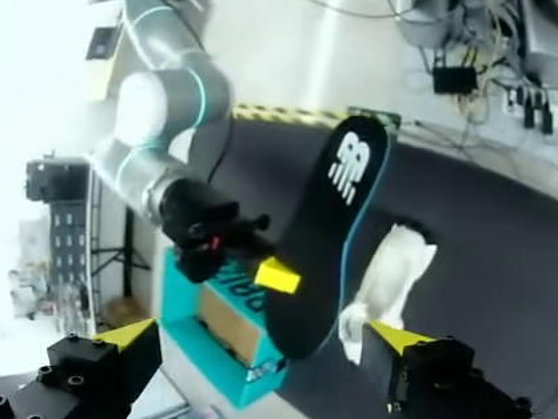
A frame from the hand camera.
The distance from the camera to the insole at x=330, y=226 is 9.6 in.
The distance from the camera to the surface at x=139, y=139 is 13.1 in.
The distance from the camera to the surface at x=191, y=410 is 95.7 in.
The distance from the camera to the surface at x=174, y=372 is 106.3 in.
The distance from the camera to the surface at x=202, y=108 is 14.3 in.
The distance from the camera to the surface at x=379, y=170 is 8.7 in.
